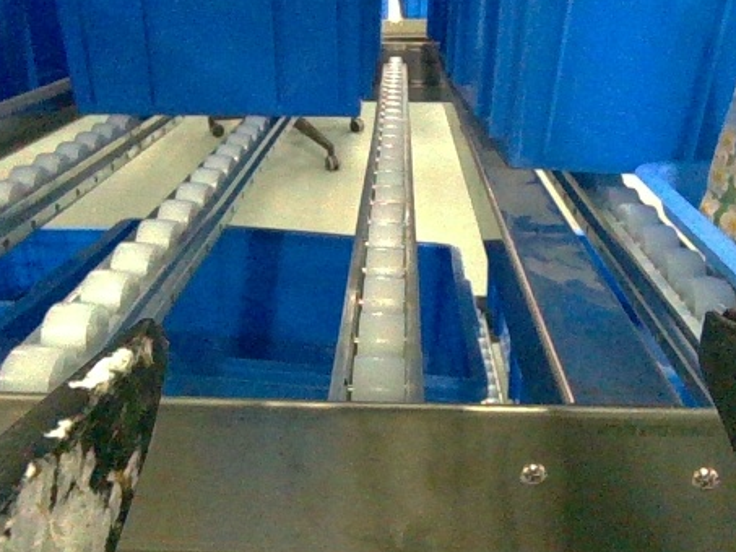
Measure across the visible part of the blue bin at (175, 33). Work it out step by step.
Physical size ≈ 31.8 cm
Edge pixels: (64, 33), (379, 33)
Size in pixels = 379 - 64 = 315 px
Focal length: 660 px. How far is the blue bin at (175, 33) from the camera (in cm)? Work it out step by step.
Distance = focal length * physical size / size in pixels = 660 * 31.8 / 315 = 66.6 cm
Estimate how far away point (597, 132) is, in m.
0.45
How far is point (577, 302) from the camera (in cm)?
29.8
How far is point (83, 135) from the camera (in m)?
0.64
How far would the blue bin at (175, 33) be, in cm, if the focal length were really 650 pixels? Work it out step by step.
Distance = focal length * physical size / size in pixels = 650 * 31.8 / 315 = 65.6 cm
